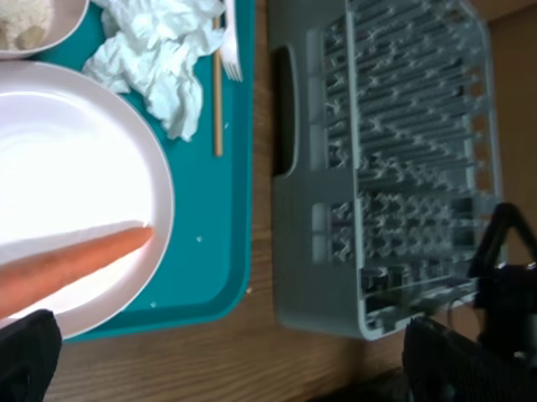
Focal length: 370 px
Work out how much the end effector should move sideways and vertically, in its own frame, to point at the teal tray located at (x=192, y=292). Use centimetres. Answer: 3.6 to the left, 14.9 down
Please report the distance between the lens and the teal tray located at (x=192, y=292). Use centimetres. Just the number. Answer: 33.5
